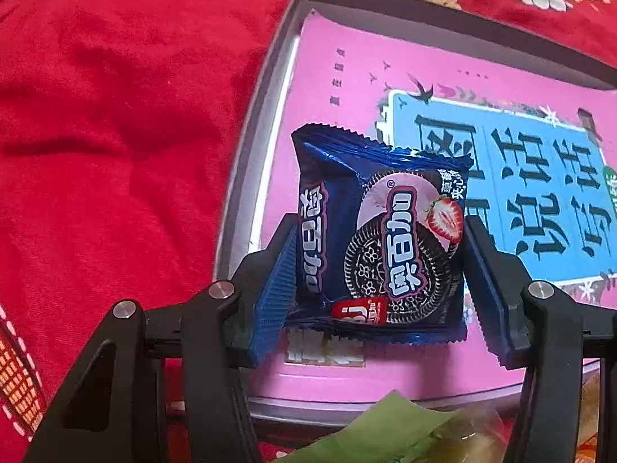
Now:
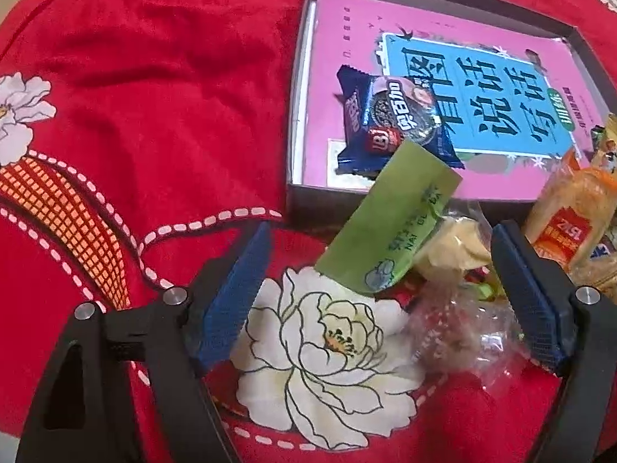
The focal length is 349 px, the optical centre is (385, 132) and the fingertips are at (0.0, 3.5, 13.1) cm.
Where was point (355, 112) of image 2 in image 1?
[321, 265]
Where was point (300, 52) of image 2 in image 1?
[252, 130]
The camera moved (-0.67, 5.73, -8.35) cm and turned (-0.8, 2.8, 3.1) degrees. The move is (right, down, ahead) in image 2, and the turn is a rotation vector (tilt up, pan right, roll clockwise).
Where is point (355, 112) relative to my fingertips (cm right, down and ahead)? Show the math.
Same point in image 1: (321, 265)
Lens distortion: small
Without the rotation = (321, 265) rotated by (0.8, -2.8, -3.1) degrees = (311, 264)
Parallax in y = 264 - 112 = 152 px
Pixels from centre = 264 - 132 = 132 px
Depth = (focal length × move down - pixels from centre × move ahead) / parallax = (349 × 5.73 - 132 × (-8.35)) / 152 = (1999.77 - (-1102.2)) / 152 = 3101.97 / 152 = 20.4 cm
Right of the camera = (x - centre x) × depth / focal length = (355 - 385) × 20.4 / 349 = -1.8 cm
Down from the camera = (y - centre y) × depth / focal length = (112 - 132) × 20.4 / 349 = -1.2 cm
Offset = (right, down, depth) - fingertips = (-1.8, -1.2, 20.4) - (0.0, 3.5, 13.1) = (-1.8, -4.7, 7.3) cm
Would the fingertips close on that exact spot? no
